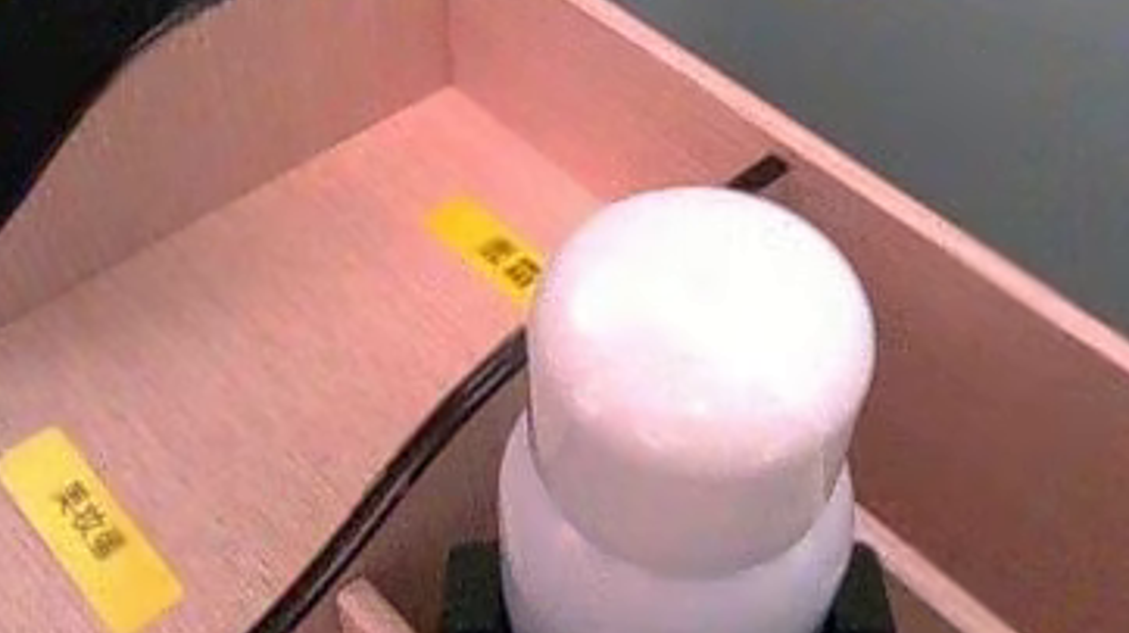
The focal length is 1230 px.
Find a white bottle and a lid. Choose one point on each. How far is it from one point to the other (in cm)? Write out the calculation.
White bottle: pixel (678, 497), depth ≈ 11.8 cm
Lid: pixel (697, 325), depth ≈ 11.7 cm
Offset in the image plane ≈ 1.7 cm
Depth offset = 11.8 − 11.7 = 0.1 cm
Distance = √(offset in the image plane² + depth offset²) = √(1.7² + 0.1²) = 1.7 cm
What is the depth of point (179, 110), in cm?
26.6
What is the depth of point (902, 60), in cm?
33.6
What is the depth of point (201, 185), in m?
0.283
